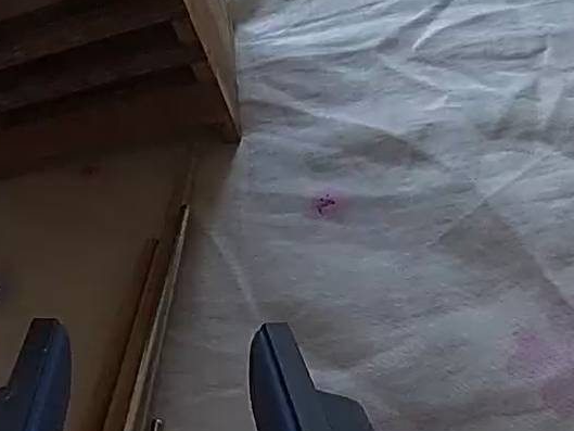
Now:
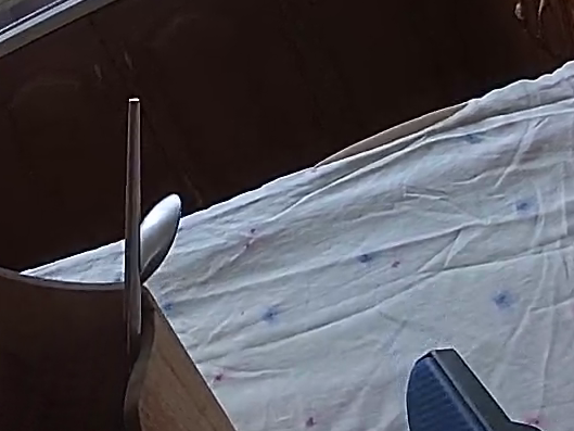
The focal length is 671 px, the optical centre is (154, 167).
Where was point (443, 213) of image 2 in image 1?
out of view
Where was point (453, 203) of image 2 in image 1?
out of view
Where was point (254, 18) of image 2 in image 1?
out of view
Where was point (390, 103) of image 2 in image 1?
out of view
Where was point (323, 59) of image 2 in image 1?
out of view
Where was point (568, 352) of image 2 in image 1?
out of view
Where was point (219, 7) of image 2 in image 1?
out of view
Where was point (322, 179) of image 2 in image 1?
out of view
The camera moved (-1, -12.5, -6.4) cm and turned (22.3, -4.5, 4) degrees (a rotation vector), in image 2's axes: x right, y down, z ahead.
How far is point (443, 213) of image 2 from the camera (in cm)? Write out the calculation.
Match in image 1: out of view, so can't triangulate
Depth by eye: about 40.7 cm
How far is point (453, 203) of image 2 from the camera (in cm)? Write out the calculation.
Match in image 1: out of view, so can't triangulate
Depth by eye: about 41.0 cm
